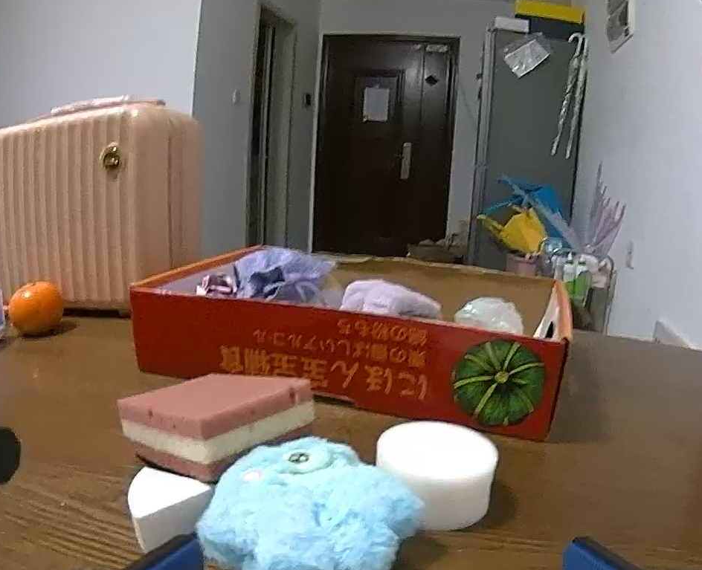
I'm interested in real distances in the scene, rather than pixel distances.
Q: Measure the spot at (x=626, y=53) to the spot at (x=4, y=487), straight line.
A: About 2.36 m
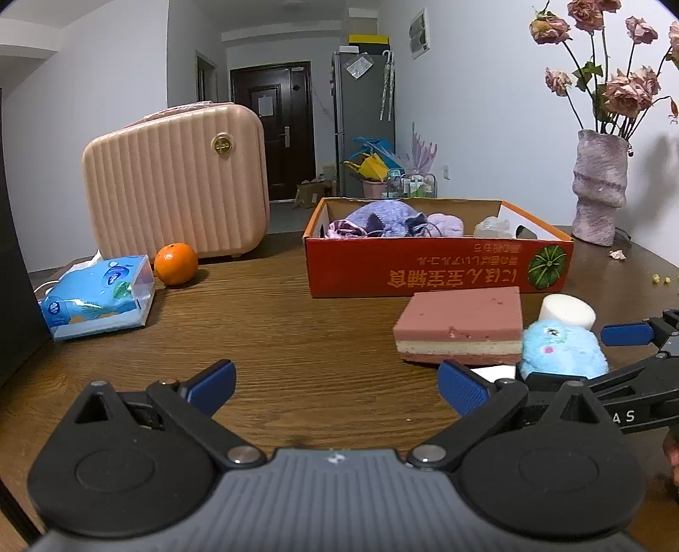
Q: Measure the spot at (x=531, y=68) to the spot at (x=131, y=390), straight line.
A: About 1.42 m
